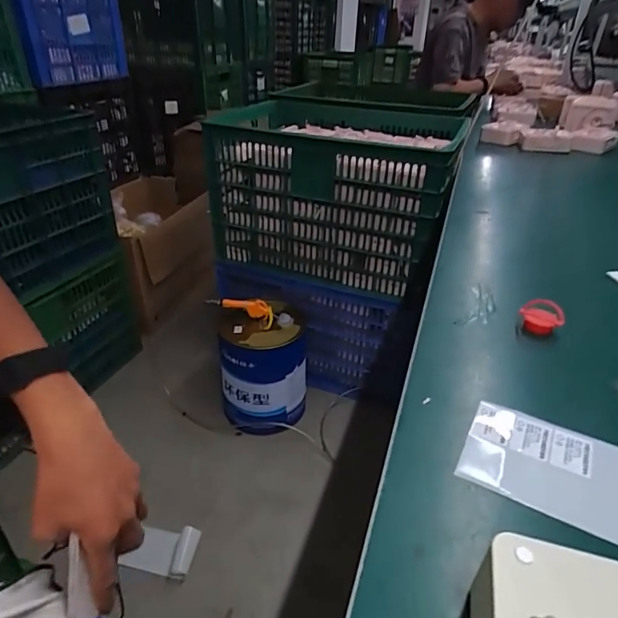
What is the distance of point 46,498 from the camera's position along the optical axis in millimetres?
347

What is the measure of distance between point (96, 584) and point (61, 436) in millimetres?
127

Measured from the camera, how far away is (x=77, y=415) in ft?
1.173

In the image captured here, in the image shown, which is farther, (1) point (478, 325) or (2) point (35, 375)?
(1) point (478, 325)

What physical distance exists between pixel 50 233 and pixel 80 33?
0.808m

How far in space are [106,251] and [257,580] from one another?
36.16 inches

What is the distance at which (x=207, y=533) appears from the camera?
102.8 centimetres

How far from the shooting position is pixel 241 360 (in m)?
1.139

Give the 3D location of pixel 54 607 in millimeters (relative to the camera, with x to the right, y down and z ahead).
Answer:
(-199, 234, 353)

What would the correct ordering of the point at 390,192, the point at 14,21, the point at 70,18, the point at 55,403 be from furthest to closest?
the point at 70,18 > the point at 14,21 > the point at 390,192 > the point at 55,403

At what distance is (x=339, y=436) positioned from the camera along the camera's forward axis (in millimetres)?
1225

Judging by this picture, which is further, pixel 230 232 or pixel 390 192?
pixel 230 232

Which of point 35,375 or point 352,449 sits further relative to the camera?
point 352,449

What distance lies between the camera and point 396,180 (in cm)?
104.7

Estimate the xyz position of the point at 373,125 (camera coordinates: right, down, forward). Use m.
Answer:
(0.186, -0.532, 1.307)

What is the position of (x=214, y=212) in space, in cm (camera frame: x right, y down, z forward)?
(-26.1, -26.6, 124.0)

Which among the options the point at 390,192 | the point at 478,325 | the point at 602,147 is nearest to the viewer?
the point at 478,325

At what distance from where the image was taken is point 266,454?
1192mm

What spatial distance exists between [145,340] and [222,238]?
48.8cm

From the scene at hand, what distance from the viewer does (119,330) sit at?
4.722ft

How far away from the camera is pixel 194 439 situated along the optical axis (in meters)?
1.227

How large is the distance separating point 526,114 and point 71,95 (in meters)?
1.425

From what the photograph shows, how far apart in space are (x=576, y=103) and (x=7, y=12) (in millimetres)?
1638
